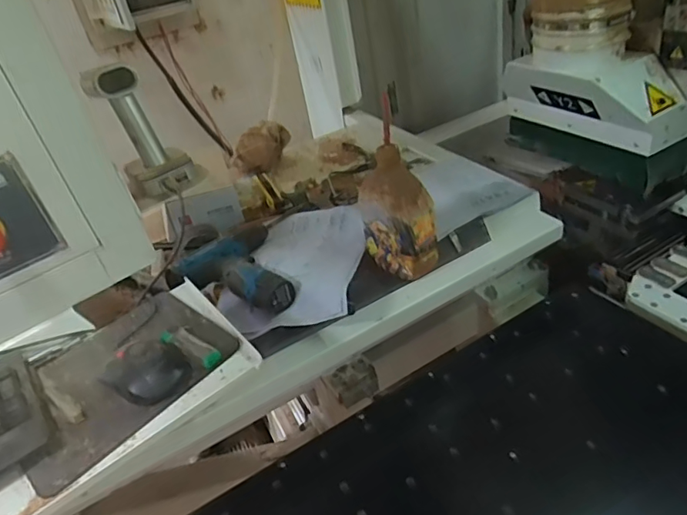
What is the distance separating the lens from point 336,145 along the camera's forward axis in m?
1.191

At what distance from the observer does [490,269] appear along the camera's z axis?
0.796 metres

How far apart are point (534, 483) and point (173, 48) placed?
2.246 metres

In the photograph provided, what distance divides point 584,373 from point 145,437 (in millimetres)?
583

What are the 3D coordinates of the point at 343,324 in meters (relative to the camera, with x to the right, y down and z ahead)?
(0.000, 0.089, 0.708)

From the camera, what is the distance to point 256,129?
1.121 m

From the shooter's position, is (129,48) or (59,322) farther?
(129,48)

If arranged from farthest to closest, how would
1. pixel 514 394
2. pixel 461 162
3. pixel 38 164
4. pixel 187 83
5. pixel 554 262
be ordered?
pixel 187 83 → pixel 554 262 → pixel 461 162 → pixel 514 394 → pixel 38 164

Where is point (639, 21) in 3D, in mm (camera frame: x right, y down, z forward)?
(500, -398, 845)

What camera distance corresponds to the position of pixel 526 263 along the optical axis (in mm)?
1253

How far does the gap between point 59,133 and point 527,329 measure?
0.707 metres

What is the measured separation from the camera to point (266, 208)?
40.03 inches

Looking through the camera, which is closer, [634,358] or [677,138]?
[634,358]

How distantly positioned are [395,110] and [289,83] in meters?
0.400

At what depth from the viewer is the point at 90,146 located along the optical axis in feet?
1.981

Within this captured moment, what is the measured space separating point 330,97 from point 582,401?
1008 millimetres

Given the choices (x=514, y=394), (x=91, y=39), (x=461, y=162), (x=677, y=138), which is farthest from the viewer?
(x=91, y=39)

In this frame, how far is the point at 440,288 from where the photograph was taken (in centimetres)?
75.6

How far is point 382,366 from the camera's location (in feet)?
3.762

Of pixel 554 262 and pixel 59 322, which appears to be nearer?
pixel 59 322

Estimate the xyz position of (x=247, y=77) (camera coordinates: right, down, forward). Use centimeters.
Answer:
(-47.2, -89.5, 256.9)

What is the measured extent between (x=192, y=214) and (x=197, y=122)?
1.636 metres

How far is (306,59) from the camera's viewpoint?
1448mm
